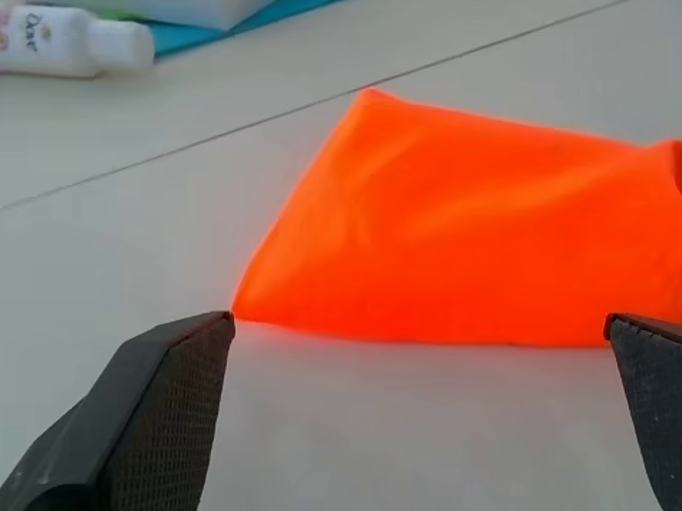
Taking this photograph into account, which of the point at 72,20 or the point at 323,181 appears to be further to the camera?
the point at 72,20

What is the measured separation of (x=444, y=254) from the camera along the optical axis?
0.174 m

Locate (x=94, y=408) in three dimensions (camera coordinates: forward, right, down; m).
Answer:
(0.067, -0.029, 0.018)

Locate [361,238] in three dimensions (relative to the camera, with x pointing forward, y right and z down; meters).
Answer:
(0.178, 0.006, -0.005)

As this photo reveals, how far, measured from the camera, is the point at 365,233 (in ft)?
0.587

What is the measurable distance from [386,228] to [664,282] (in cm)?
8.4

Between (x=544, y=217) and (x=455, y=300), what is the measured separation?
3.7 cm

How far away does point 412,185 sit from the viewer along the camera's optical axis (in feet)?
0.626

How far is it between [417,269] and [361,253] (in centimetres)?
1.8

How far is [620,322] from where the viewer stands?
97 millimetres

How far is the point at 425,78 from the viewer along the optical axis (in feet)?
1.120

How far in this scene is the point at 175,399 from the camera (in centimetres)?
7.6

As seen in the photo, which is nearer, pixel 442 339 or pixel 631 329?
pixel 631 329

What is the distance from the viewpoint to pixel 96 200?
25.8 cm

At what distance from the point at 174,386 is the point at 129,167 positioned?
0.743 ft

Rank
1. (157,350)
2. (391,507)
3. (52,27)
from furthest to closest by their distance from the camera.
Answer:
(52,27) > (391,507) > (157,350)

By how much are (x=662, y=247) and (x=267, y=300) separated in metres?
0.120

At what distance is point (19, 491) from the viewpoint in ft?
0.190

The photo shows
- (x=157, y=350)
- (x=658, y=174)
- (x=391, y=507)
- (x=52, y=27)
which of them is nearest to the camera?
(x=157, y=350)

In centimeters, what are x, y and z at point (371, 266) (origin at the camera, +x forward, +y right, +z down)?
(17.6, 0.9, 0.4)

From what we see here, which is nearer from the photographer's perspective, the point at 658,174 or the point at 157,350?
the point at 157,350

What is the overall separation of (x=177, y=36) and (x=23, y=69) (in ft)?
0.320

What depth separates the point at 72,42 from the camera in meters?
0.339
